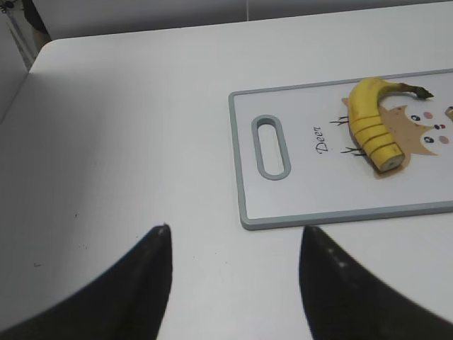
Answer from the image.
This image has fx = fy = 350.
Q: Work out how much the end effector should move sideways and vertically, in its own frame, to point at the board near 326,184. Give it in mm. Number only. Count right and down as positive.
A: [110, 96]
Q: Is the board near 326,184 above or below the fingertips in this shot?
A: above
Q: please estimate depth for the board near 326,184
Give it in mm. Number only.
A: 403
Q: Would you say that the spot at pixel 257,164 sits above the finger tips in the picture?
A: yes
